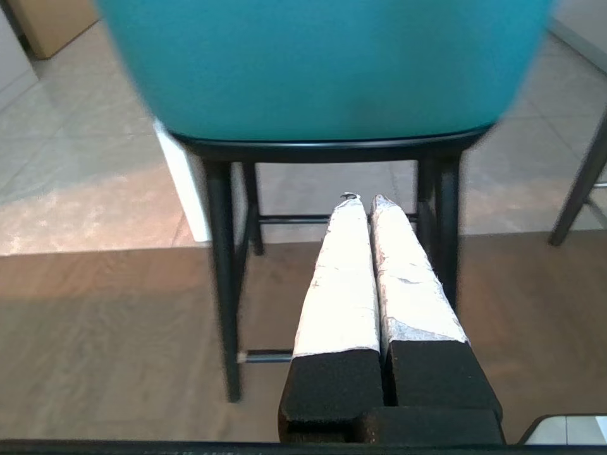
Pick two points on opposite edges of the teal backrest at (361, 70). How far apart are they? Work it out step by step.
Actual size ≈ 33.9 cm
Endpoints: (127, 70), (525, 70)
Size in pixels = 525 − 127 = 398 px
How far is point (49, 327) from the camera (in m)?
0.93
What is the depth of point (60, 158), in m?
1.44
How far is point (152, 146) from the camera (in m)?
1.48
